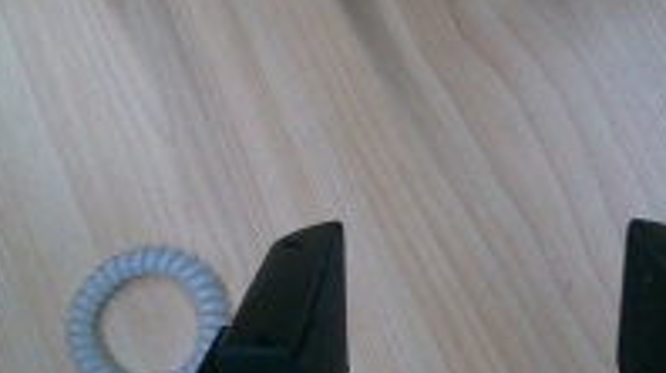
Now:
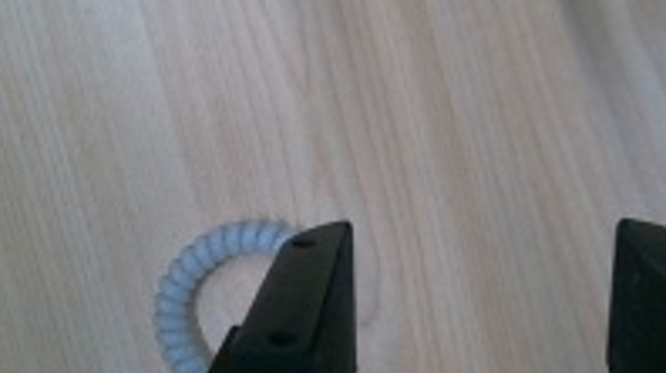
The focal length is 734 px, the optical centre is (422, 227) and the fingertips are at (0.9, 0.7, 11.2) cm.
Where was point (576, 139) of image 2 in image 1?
[393, 151]
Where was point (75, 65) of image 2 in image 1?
out of view
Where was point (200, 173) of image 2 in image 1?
[94, 218]
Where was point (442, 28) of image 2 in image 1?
[273, 78]
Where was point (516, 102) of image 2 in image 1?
[340, 127]
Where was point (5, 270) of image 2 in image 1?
out of view
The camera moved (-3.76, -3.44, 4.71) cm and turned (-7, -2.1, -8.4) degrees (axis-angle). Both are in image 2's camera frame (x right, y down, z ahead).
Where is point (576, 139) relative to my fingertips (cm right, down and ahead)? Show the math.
Match in image 1: (393, 151)
Lens distortion: small
Without the rotation = (393, 151) rotated by (7, 2.1, 8.4) degrees = (438, 58)
Parallax in x = 438 - 576 = -138 px
Pixels from centre = 438 - 422 = 16 px
Depth = (focal length × move right - pixels from centre × move ahead) / parallax = (734 × (-3.76) - 16 × 4.71) / (-138) = (-2759.84 - 75.36) / (-138) = -2835.2 / (-138) = 20.5 cm
Right of the camera = (x - centre x) × depth / focal length = (576 - 422) × 20.5 / 734 = 4.3 cm
Down from the camera = (y - centre y) × depth / focal length = (139 - 227) × 20.5 / 734 = -2.5 cm
Offset = (right, down, depth) - fingertips = (4.3, -2.5, 20.5) - (0.9, 0.7, 11.2) = (3.4, -3.2, 9.3) cm
Between the fingers? no
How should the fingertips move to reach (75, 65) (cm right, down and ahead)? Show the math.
Match in image 1: out of view, so can't triangulate
Depth by eye ≈ 20.5 cm
Right of the camera = (x - centre x) × depth / focal length = (75 - 422) × 20.5 / 734 = -9.7 cm
Down from the camera = (y - centre y) × depth / focal length = (65 - 227) × 20.5 / 734 = -4.5 cm
Offset = (right, down, depth) - fingertips = (-9.7, -4.5, 20.5) - (0.9, 0.7, 11.2) = (-10.6, -5.2, 9.3) cm
Between the fingers? no
